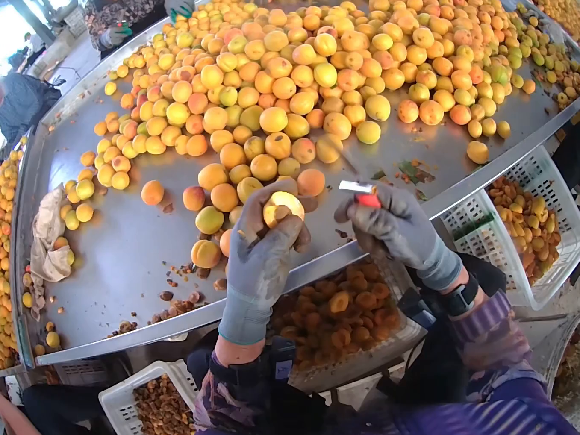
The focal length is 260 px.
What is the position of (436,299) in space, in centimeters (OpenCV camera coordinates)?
(17.3, 9.8, 26.5)

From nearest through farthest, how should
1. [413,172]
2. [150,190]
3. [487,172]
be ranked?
[487,172], [413,172], [150,190]

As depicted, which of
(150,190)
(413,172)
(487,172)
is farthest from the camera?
(150,190)

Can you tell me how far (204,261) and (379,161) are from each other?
0.340 meters

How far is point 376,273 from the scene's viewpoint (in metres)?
0.639

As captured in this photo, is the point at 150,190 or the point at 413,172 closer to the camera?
the point at 413,172

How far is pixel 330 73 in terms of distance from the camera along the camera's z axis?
1.356ft

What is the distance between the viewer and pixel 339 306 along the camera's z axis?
0.469 m

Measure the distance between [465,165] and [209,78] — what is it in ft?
1.664

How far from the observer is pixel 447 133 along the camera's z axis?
41.5 cm

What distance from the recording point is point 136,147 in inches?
19.85

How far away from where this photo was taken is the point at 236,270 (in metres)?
0.242

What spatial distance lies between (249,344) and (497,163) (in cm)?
45.2

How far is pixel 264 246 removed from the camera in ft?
0.800

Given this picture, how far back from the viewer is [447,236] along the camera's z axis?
71.3cm

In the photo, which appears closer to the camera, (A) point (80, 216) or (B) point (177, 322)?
(B) point (177, 322)

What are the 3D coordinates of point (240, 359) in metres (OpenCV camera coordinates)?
(-0.052, 0.156, 0.254)

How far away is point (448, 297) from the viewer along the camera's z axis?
9.80 inches

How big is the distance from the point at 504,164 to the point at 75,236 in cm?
95.1

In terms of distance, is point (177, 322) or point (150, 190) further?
point (150, 190)

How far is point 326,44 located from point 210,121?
10.10 inches

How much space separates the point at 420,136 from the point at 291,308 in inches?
20.76

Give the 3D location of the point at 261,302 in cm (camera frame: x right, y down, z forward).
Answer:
(-2.8, 8.3, 24.6)
